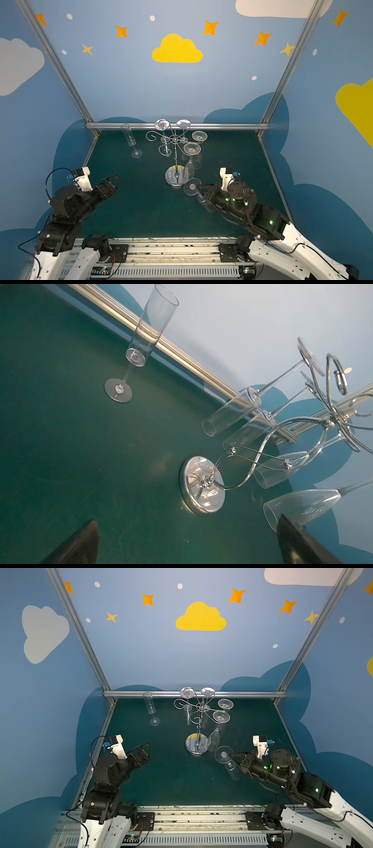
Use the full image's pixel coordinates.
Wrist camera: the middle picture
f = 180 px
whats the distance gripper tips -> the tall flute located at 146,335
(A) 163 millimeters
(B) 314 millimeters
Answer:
(B) 314 millimeters
